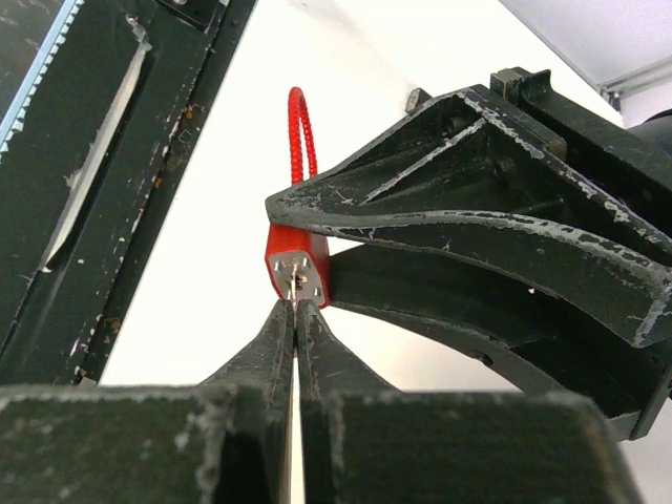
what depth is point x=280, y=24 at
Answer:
Maybe 508mm.
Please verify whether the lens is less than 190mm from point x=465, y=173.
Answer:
yep
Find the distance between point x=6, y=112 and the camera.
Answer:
Depth: 347mm.
